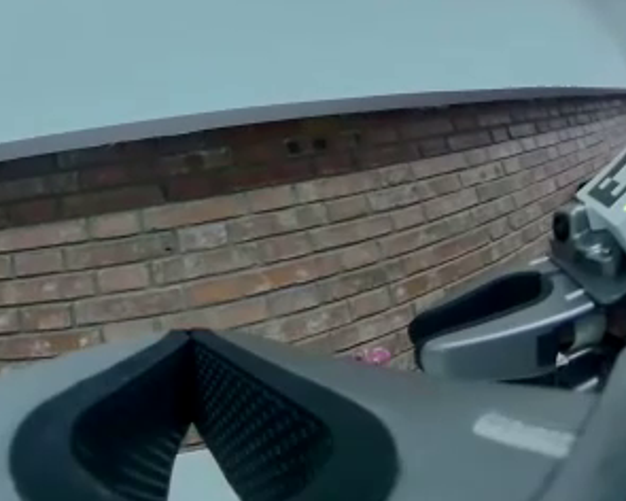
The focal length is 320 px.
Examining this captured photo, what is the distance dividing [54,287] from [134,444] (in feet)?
2.146

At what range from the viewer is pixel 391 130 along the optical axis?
3.014 feet

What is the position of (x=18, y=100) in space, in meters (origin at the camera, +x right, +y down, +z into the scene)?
(-0.532, -0.268, 0.374)

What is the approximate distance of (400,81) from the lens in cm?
76.7

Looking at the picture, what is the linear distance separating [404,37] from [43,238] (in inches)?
41.15

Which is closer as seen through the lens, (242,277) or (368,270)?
(242,277)

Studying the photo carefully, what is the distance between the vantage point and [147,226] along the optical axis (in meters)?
0.613

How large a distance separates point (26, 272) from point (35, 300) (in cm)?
6.3

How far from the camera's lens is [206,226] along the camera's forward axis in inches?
26.41

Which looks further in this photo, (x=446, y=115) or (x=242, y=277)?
(x=446, y=115)

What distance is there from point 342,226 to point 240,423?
748 mm

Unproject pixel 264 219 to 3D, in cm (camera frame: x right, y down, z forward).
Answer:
(-10.7, -6.8, 73.1)

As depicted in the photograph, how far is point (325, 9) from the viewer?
0.696 metres

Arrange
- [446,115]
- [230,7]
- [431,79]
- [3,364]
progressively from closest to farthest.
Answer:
[3,364] < [230,7] < [431,79] < [446,115]

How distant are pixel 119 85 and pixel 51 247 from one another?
0.377 metres

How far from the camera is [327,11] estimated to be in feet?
2.289

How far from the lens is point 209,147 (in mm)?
683

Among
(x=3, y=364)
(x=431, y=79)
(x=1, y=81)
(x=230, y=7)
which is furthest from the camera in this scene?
(x=431, y=79)

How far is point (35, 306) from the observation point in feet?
1.633

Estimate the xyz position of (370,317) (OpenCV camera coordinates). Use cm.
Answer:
(14.0, 16.1, 83.4)

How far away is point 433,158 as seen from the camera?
97.9cm

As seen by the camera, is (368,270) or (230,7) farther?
(368,270)

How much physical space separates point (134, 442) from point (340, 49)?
0.822 metres
